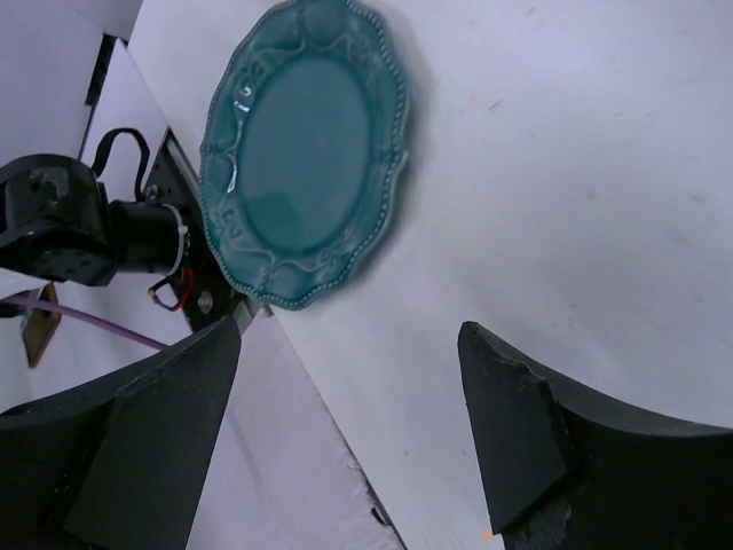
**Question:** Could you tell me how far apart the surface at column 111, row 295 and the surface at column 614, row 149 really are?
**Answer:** Best guess: 56.0 cm.

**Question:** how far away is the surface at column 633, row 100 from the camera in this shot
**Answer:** Approximately 18.1 cm.

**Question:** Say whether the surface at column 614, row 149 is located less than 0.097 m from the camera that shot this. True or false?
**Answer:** false

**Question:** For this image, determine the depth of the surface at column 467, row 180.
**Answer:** Around 23.1 cm.

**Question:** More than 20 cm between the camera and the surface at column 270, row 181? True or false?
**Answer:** true

